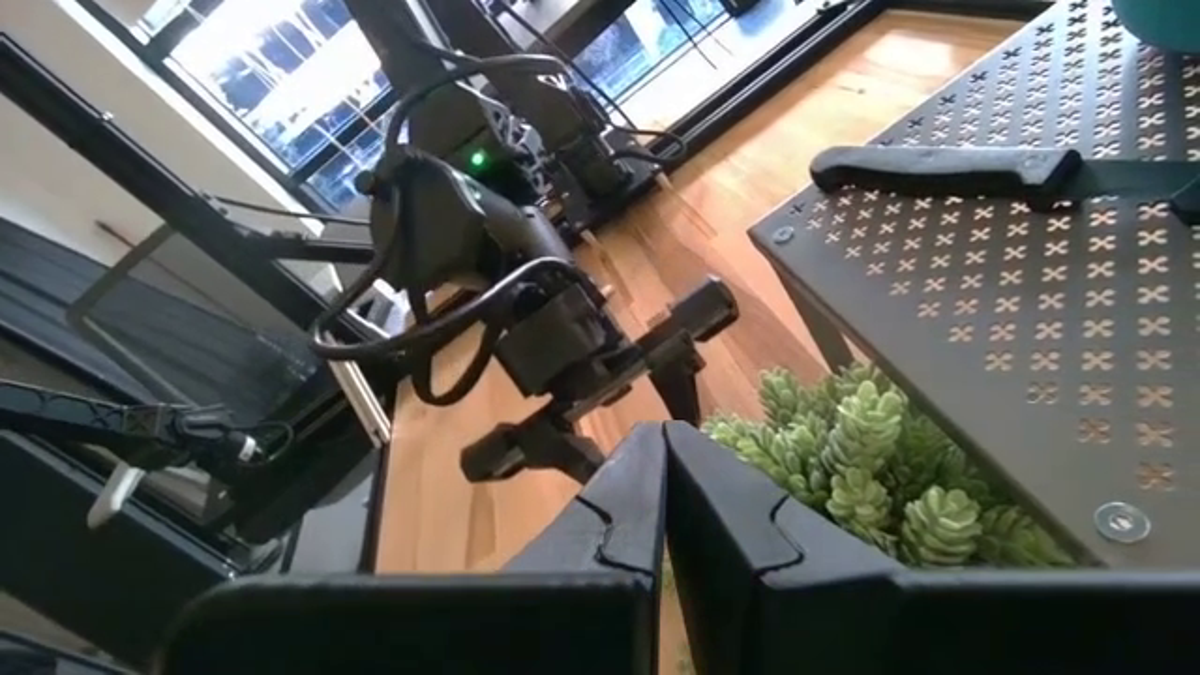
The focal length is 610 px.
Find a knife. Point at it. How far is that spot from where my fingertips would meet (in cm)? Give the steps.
Where the fingertips would meet: at (671, 441), depth ~ 10.9 cm
Knife: at (1043, 177), depth ~ 19.7 cm
Ahead = object depth - fingertip depth = 19.7 - 10.9 = 8.8 cm
Right of the fingertips ~ 13.0 cm
Down from the fingertips ~ -7.1 cm
Total distance = sqrt(ahead**2 + right**2 + down**2) = sqrt(8.8**2 + 13.0**2 + (-7.1)**2) = 17.2 cm
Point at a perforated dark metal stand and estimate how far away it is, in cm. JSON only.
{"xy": [1015, 308], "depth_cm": 18.5}
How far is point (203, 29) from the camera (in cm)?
300.1
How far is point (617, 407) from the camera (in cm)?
48.5
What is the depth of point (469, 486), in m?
0.53
